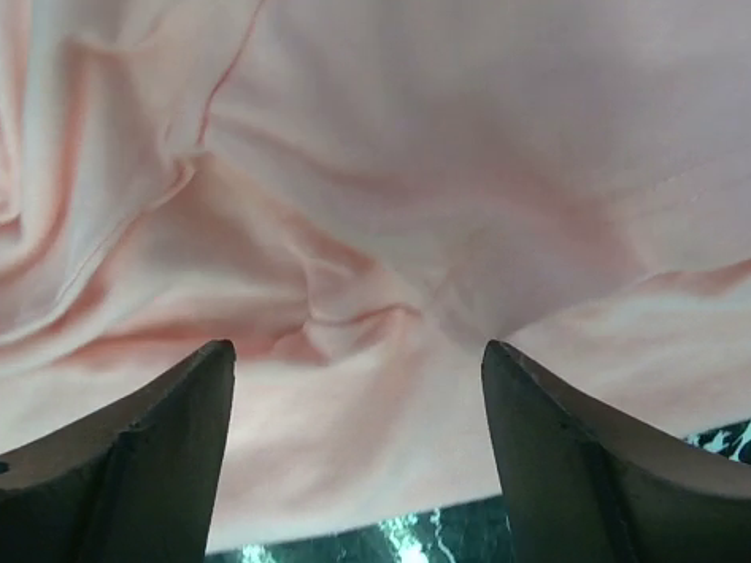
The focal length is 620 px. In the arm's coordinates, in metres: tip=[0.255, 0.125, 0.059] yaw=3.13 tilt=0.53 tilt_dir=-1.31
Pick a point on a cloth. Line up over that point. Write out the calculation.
Cloth: pixel (359, 137)
Going straight down, the gripper lands at: (373, 311)
Offset right in the image: about -0.004 m
Offset up in the image: about 0.049 m
Image right, in the arm's axes = (cos(yaw), sin(yaw)) = (cos(3.13), sin(3.13)) = (-1.000, 0.012)
Image up, in the arm's axes = (-sin(yaw), cos(yaw)) = (-0.012, -1.000)
Move = offset right * image right + offset up * image up = -0.004 * (-1.000, 0.012) + 0.049 * (-0.012, -1.000) = (0.003, -0.049) m
Goal = tip + move = (0.255, 0.125) + (0.003, -0.049) = (0.258, 0.076) m
Distance to move = sqrt(0.003^2 + (-0.049)^2) = 0.049 m
Lined up before moving (within 0.02 m)? 0.049 >= 0.02, so no
